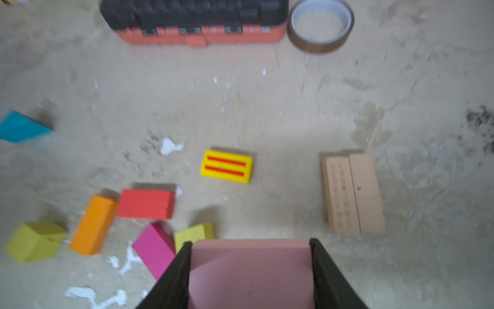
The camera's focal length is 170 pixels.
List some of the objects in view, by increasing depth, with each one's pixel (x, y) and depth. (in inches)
yellow-green block: [195, 233], 6.7 in
wooden block: [343, 217], 6.8 in
wooden block: [369, 206], 6.8 in
orange block: [88, 239], 7.6 in
red block: [144, 204], 7.8 in
yellow block: [231, 167], 7.9 in
black and red case: [196, 23], 9.4 in

